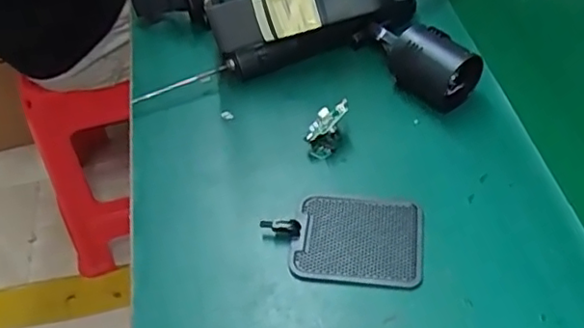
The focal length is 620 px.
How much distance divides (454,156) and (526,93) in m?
0.327

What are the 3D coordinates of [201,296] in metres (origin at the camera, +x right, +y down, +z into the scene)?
(-0.067, 0.098, 0.455)

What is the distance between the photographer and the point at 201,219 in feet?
1.659

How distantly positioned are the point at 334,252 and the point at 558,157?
515 mm

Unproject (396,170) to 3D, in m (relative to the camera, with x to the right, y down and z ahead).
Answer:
(0.089, 0.005, 0.526)

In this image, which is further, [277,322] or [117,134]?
[117,134]

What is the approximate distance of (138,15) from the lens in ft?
2.221

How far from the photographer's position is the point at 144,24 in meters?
0.676

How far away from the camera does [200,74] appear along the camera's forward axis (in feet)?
1.978

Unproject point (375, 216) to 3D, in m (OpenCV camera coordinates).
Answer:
(0.067, 0.042, 0.494)

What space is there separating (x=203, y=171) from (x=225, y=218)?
2.17 inches

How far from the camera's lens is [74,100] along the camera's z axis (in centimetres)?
107.5

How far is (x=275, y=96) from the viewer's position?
1.950 feet

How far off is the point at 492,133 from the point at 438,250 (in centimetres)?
13.2

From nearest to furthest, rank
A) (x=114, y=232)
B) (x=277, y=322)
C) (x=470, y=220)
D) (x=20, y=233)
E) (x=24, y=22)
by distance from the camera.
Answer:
1. (x=277, y=322)
2. (x=470, y=220)
3. (x=24, y=22)
4. (x=114, y=232)
5. (x=20, y=233)

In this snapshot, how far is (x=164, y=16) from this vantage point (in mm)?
665

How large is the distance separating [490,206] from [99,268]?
1.098 meters

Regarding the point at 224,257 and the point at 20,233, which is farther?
the point at 20,233

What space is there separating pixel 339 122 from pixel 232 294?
0.190 metres

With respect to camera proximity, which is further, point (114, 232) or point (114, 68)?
point (114, 232)

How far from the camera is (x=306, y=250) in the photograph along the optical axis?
0.473 metres

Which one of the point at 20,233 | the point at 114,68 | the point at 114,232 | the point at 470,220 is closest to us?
the point at 470,220

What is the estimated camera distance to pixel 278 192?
0.517m
